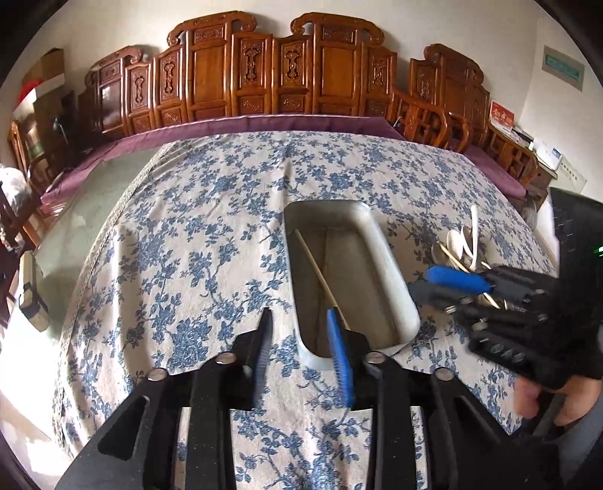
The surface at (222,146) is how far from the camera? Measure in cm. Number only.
54.7
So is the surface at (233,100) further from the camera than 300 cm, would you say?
No
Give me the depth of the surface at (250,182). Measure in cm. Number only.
43.3
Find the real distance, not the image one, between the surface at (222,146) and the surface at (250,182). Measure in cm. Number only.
21.8
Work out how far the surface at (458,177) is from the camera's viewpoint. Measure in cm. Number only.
53.2
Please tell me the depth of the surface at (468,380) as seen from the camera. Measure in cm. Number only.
20.5
